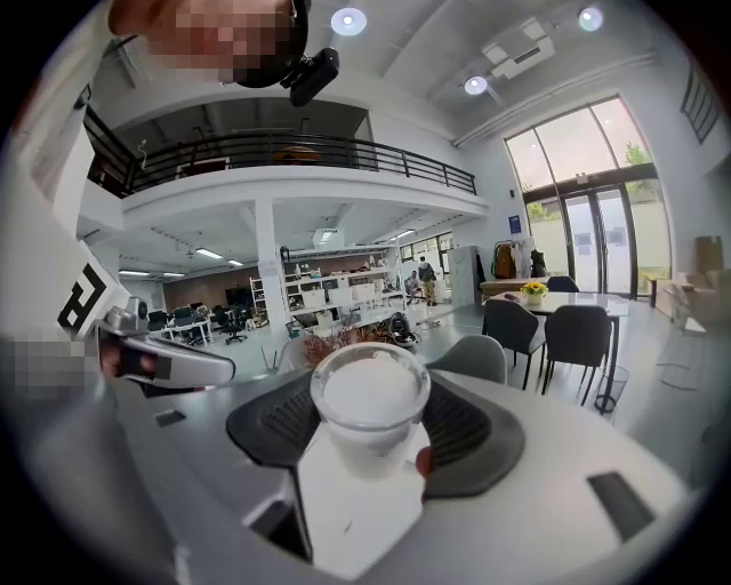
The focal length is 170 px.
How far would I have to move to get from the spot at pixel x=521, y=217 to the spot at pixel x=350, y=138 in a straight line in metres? Close to 4.36 meters.
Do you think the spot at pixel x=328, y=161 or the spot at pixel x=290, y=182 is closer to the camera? The spot at pixel x=290, y=182, by the look of it.
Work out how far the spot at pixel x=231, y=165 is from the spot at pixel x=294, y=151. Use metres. Around 1.10 meters, point to point.
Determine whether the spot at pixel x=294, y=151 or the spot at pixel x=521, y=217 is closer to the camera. The spot at pixel x=294, y=151, I think.
